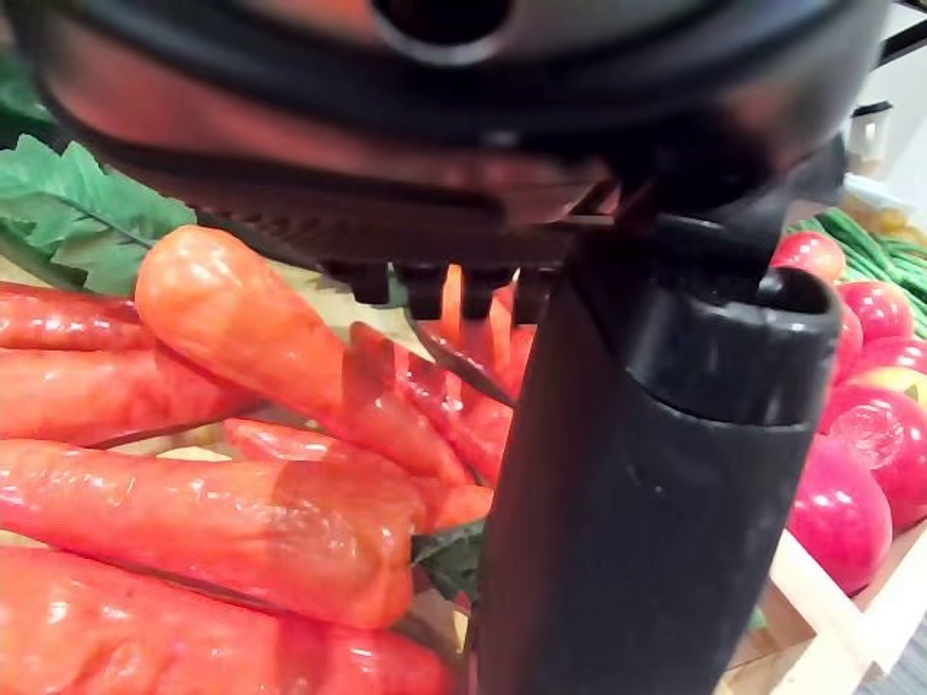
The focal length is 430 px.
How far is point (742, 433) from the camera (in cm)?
4.6
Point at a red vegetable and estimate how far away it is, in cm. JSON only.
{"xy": [210, 297], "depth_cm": 14.4}
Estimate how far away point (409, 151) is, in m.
0.043
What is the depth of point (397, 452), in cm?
16.5
